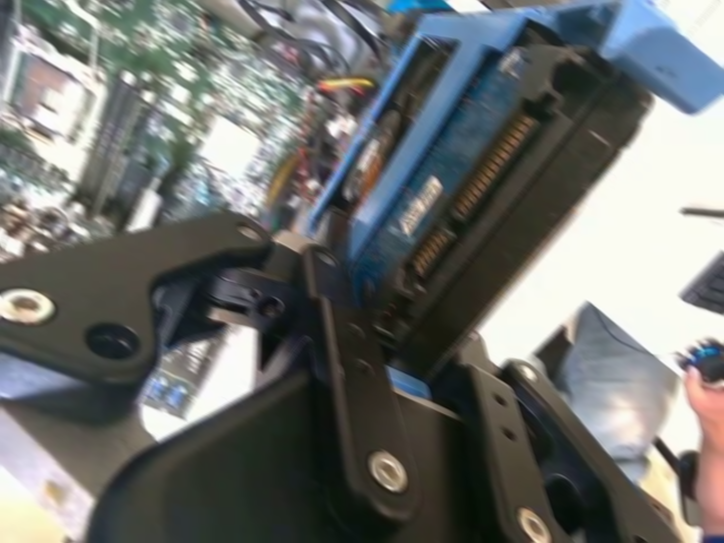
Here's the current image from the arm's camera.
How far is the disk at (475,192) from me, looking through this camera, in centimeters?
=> 10.0
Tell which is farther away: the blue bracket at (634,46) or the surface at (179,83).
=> surface at (179,83)
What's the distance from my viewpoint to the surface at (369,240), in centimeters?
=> 13.1
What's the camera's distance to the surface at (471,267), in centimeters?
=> 10.1
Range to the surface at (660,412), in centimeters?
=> 97.4
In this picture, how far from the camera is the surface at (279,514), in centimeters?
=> 6.1
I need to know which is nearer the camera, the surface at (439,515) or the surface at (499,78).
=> surface at (439,515)
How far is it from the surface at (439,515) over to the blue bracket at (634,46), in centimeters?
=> 8.5
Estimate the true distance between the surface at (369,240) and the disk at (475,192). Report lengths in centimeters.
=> 4.0
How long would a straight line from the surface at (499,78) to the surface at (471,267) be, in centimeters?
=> 4.4
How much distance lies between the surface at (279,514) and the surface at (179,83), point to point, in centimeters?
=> 43.1
